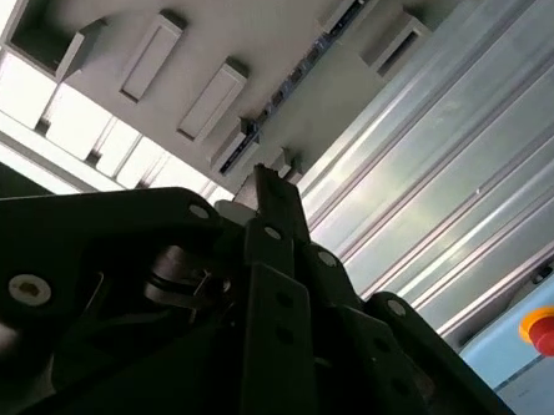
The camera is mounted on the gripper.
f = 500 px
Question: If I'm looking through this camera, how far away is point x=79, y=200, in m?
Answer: About 0.098 metres.

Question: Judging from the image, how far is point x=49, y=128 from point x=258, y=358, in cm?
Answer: About 30.9 centimetres.

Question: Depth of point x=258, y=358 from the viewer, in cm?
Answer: About 7.7 centimetres.

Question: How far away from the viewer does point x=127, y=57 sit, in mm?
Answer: About 304 millimetres.

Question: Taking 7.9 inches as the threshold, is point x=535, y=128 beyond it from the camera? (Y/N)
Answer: Y.

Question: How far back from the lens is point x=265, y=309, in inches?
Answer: About 3.5 inches.

